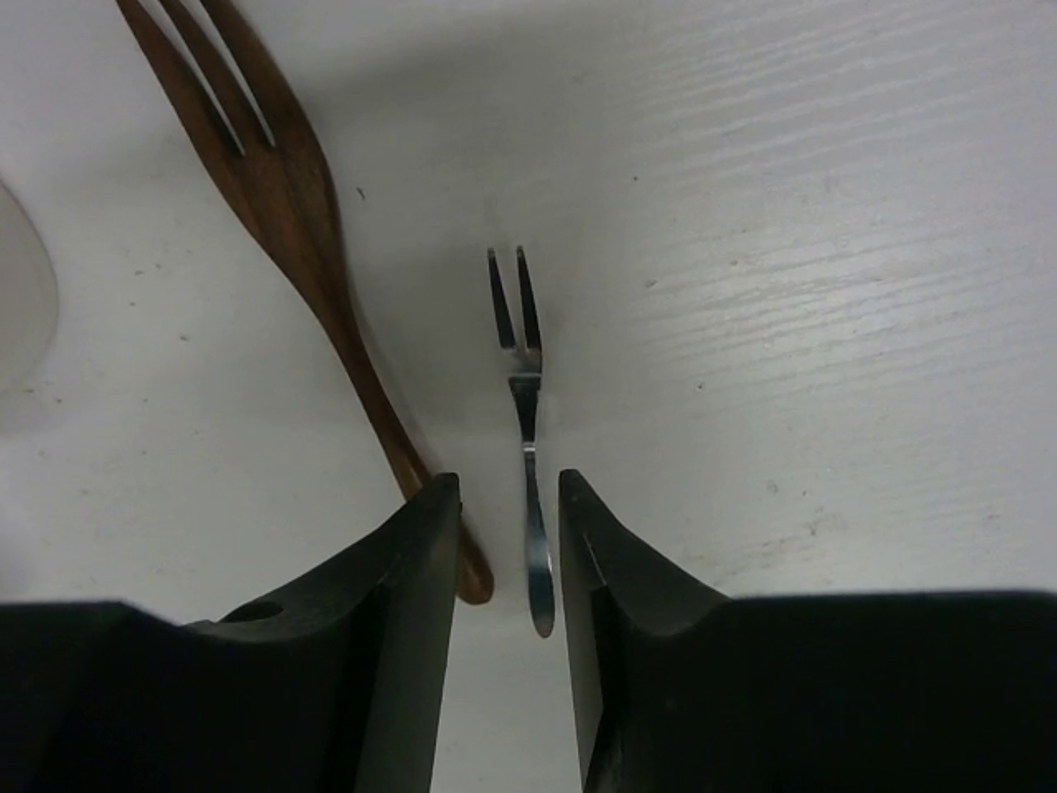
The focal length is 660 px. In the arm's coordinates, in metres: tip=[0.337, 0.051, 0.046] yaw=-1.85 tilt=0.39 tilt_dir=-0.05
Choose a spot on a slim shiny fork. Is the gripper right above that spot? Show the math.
Slim shiny fork: at (526, 379)
Where the gripper would land: (518, 438)
Offset right in the picture: about 0.002 m
Offset up in the picture: about 0.017 m
Picture right, in the arm's axes = (cos(yaw), sin(yaw)) = (cos(-1.85), sin(-1.85)) = (-0.276, -0.961)
Picture up, in the arm's axes = (-sin(yaw), cos(yaw)) = (0.961, -0.276)
Move = offset right * picture right + offset up * picture up = 0.002 * (-0.276, -0.961) + 0.017 * (0.961, -0.276) = (0.016, -0.007) m
New position = tip + move = (0.337, 0.051) + (0.016, -0.007) = (0.353, 0.044) m
Length of the move = sqrt(0.016^2 + (-0.007)^2) = 0.017 m
Lined up (within 0.02 m)? 0.017 < 0.02, so yes
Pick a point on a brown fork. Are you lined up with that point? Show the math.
Brown fork: at (266, 164)
Where the gripper would land: (518, 438)
Offset right in the picture: about -0.050 m
Offset up in the picture: about 0.068 m
Picture right, in the arm's axes = (cos(yaw), sin(yaw)) = (cos(-1.85), sin(-1.85)) = (-0.276, -0.961)
Picture up, in the arm's axes = (-sin(yaw), cos(yaw)) = (0.961, -0.276)
Move = offset right * picture right + offset up * picture up = -0.050 * (-0.276, -0.961) + 0.068 * (0.961, -0.276) = (0.079, 0.029) m
New position = tip + move = (0.337, 0.051) + (0.079, 0.029) = (0.416, 0.080) m
Length of the move = sqrt(0.079^2 + 0.029^2) = 0.084 m
Lined up (within 0.02 m)? 0.084 >= 0.02, so no
